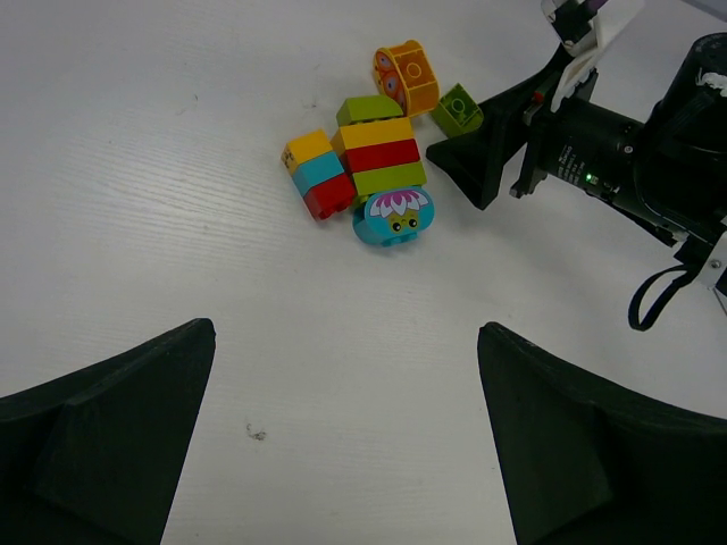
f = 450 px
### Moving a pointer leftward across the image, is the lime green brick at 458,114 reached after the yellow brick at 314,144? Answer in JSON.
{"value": "no"}

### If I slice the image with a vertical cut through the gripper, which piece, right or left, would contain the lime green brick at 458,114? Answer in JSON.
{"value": "right"}

